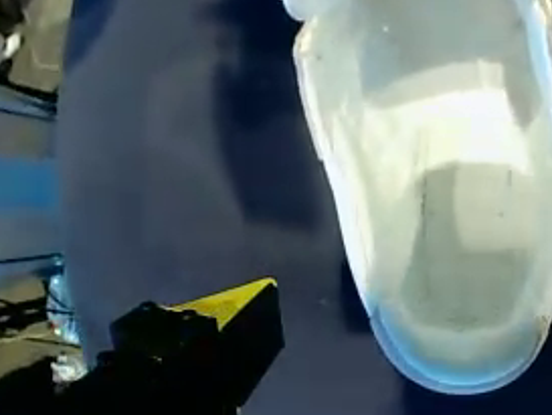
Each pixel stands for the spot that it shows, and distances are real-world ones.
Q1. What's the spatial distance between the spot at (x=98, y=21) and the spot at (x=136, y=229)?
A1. My estimate is 180 mm.

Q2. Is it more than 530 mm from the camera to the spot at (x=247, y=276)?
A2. no

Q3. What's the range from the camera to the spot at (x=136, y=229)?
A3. I'd estimate 313 mm.

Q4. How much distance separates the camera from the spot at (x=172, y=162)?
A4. Around 293 mm.

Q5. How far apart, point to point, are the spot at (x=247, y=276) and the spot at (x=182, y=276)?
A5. ~54 mm

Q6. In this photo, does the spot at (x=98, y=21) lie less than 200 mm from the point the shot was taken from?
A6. no

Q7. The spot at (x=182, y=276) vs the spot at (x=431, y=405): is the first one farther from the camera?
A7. yes

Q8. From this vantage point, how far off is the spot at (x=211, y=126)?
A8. Looks like 277 mm.

